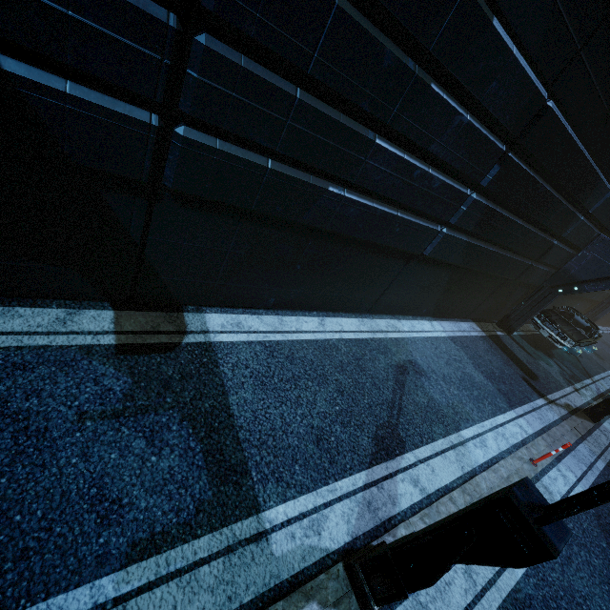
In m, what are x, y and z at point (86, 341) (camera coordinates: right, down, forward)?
(-3.18, 0.53, 4.43)

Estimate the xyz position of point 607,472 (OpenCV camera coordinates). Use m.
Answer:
(8.69, 4.80, 8.76)

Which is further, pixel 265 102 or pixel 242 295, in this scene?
pixel 242 295

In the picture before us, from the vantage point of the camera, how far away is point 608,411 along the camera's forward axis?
1055 cm

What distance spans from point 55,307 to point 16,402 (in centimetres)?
159

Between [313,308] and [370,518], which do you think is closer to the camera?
[370,518]

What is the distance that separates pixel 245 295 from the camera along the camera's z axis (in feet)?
20.6

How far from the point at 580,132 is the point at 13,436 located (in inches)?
450

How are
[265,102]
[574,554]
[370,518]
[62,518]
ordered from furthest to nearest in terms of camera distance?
[574,554] → [370,518] → [265,102] → [62,518]

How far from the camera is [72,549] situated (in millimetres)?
2896

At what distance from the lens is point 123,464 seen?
3.56 m

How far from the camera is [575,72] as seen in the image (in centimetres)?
564

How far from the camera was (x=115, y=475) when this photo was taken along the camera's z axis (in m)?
3.46

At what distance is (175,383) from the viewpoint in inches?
181

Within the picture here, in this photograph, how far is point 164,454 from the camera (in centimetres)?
384

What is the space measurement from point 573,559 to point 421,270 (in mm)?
6584

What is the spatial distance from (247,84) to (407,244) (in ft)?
15.4

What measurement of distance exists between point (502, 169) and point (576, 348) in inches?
422

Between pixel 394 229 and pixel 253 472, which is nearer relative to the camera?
pixel 253 472

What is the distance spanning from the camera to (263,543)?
3637mm

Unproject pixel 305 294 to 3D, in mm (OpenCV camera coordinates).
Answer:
(11, -253, 7051)

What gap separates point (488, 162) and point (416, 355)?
195 inches

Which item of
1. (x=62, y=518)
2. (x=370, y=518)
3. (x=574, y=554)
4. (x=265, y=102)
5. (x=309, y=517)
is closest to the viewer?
(x=62, y=518)
